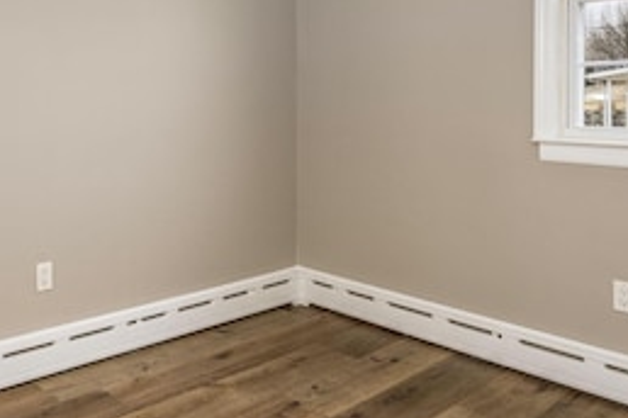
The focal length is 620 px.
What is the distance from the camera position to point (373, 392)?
9.47 ft

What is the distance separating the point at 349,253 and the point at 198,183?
3.19 ft

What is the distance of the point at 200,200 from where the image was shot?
3291 mm

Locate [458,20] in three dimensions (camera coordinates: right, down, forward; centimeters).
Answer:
(66, -93, 320)

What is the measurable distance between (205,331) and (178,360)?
0.40m

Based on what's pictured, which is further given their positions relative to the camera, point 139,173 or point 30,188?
point 139,173

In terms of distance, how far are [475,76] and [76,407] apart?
91.4 inches

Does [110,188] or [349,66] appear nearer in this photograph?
[110,188]

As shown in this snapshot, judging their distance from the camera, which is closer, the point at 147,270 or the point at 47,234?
the point at 47,234

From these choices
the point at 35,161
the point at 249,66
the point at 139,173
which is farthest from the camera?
the point at 249,66

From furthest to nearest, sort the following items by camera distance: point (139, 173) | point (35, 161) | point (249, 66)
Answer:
1. point (249, 66)
2. point (139, 173)
3. point (35, 161)

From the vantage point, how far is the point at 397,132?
136 inches

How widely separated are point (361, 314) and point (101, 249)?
60.7 inches

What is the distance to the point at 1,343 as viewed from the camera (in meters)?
2.45

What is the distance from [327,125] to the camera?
3714 millimetres

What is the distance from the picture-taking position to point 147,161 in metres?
2.97

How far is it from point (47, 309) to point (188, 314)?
826 mm

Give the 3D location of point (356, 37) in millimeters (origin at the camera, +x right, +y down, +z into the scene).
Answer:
(213, -957, 3517)

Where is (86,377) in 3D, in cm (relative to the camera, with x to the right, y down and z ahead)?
(-100, 74, 268)

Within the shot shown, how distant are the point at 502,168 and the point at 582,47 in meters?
0.62

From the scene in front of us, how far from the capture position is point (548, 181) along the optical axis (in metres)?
3.10

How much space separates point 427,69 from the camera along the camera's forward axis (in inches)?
131

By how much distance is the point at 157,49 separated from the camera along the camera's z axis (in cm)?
292
